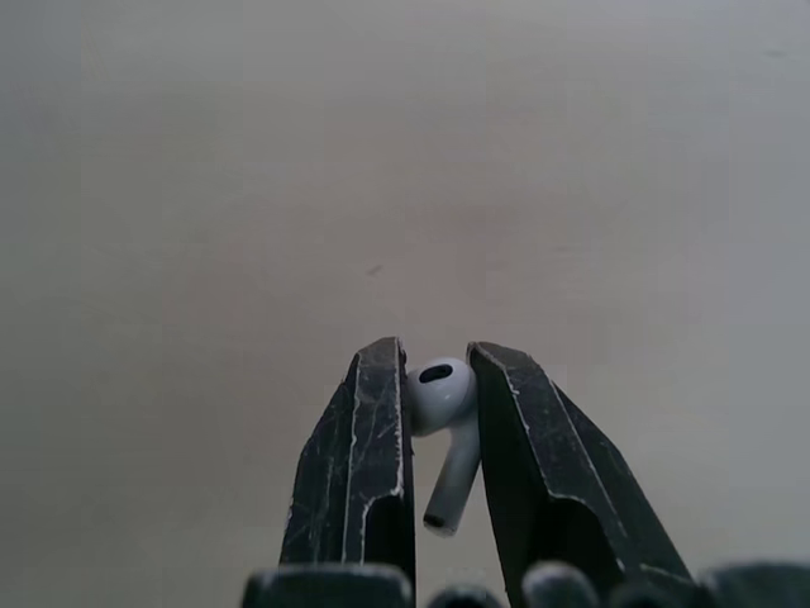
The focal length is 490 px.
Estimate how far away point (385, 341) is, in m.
0.090
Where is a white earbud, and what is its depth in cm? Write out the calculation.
Location: (443, 389)
Opposite edges: (439, 359), (456, 527)
Apparent size = sqrt((456 - 439)**2 + (527 - 359)**2) = 169 px
True size ~ 2.9 cm
Depth = focal length * true size / apparent size = 490 * 2.9 / 169 = 8.4 cm
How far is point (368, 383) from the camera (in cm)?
7.6
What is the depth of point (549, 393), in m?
0.074
